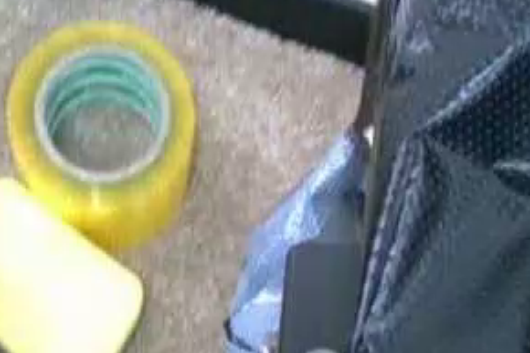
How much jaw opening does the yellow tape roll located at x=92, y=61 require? Roughly 11.9 cm.
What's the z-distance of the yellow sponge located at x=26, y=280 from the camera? 36.2 cm, roughly.
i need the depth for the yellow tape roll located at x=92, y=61 Approximately 42.3 cm.
